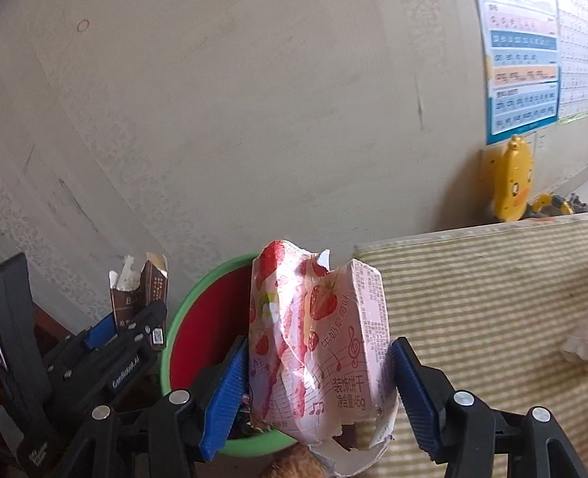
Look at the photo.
Tell me the distance from the viewpoint to the surface at <452, 303>.
roughly 0.260 m
What is the true 3D distance from the surface at <385, 440> to the surface at <172, 301>?
roughly 0.543 m
checking depth order, the surface at <337, 75> or the surface at <385, 440> nearer the camera?
the surface at <385, 440>
Does the surface at <172, 301> appear closer to the camera than the surface at <133, 432> in this picture? Write 1 for yes and 0 for no.
0
Assess if the surface at <196, 135> is at a larger distance from the camera than the surface at <545, 352>. Write 1 for yes and 0 for no.
1
